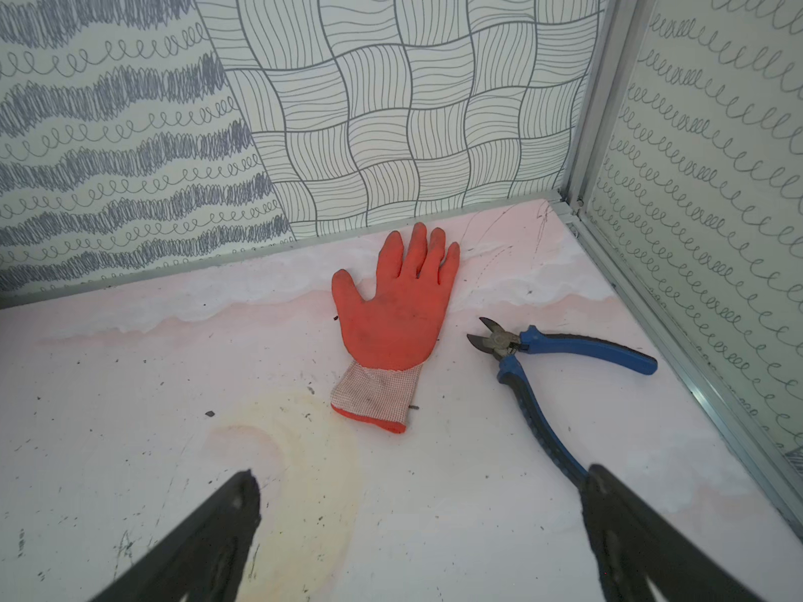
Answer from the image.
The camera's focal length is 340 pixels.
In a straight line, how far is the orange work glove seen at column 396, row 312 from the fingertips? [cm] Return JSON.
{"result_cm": 23.3}

